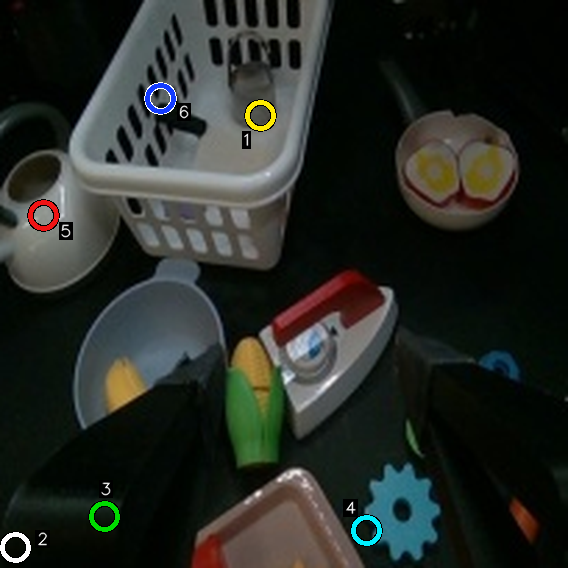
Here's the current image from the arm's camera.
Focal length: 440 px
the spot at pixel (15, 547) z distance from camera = 0.069m
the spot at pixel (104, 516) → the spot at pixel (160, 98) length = 0.512m
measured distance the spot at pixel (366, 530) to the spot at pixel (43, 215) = 0.376m
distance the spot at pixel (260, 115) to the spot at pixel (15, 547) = 0.527m
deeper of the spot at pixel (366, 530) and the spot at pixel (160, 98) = the spot at pixel (160, 98)
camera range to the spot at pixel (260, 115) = 0.560m
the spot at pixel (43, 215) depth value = 0.439m
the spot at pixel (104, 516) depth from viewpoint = 0.070m
